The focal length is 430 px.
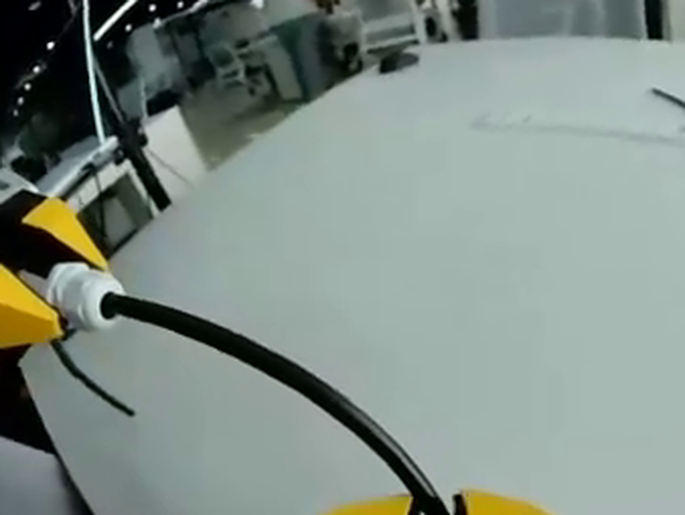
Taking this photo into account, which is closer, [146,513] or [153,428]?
[146,513]

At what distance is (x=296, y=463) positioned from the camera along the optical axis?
0.754ft

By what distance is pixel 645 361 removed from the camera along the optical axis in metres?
0.193

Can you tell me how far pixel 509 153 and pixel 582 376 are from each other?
30.1 cm

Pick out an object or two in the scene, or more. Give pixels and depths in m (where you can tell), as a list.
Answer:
- cable (280,370)
- gland (100,307): 0.108 m

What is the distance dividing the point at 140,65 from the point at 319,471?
590.7 cm

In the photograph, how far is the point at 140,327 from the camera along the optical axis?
1.359 ft

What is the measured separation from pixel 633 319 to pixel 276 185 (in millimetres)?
465

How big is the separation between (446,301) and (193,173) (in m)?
1.950

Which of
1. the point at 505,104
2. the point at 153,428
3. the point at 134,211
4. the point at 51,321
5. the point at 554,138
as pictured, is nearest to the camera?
the point at 51,321

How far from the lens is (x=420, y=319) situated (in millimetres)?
288

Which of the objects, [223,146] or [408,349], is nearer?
[408,349]

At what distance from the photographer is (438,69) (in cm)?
83.7

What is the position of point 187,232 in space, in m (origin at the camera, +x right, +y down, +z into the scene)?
(-0.214, -0.036, 0.563)

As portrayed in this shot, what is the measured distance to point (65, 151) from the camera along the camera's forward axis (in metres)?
0.717

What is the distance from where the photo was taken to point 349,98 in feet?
2.745

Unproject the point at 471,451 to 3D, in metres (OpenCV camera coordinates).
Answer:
(0.064, 0.100, 0.198)

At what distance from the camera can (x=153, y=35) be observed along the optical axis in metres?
4.780
